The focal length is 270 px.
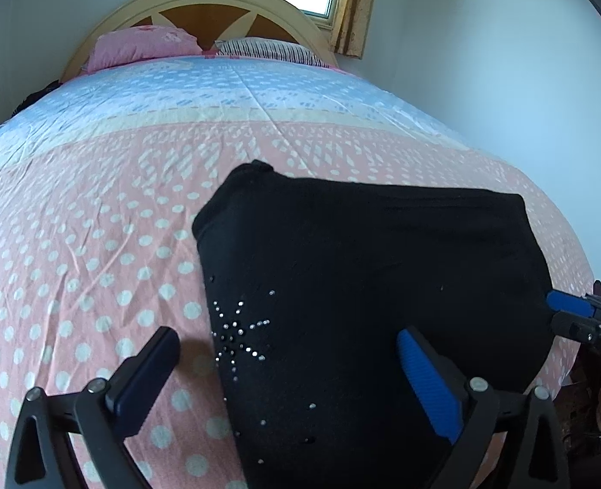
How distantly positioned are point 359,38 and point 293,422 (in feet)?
6.963

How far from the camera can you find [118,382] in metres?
0.059

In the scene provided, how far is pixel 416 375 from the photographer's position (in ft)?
0.292

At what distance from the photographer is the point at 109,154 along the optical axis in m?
0.211

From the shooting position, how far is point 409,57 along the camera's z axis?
1657 millimetres

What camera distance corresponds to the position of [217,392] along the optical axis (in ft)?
0.306

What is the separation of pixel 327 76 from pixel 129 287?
1.059 metres

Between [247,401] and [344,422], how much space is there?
0.126ft

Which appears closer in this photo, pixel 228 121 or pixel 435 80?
pixel 228 121

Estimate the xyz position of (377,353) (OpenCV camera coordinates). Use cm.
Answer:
(3.4, 4.7, 10.4)

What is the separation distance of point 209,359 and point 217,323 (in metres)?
0.018

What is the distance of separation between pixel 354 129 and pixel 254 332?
35.8 centimetres

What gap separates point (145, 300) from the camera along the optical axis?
0.115m

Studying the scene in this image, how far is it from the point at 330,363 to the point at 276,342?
0.023 meters

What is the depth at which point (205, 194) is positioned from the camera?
0.623 feet

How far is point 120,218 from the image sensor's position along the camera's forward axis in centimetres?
15.3

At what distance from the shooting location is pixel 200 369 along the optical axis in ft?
0.324

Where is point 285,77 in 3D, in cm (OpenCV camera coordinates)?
(-3.7, -49.7, 66.5)

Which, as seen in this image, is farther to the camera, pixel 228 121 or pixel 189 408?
pixel 228 121

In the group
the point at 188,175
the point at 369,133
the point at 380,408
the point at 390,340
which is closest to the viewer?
the point at 380,408

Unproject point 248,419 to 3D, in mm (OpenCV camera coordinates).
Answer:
(-19, 67, 83)

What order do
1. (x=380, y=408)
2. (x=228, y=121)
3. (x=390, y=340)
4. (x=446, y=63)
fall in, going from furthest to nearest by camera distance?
1. (x=446, y=63)
2. (x=228, y=121)
3. (x=390, y=340)
4. (x=380, y=408)
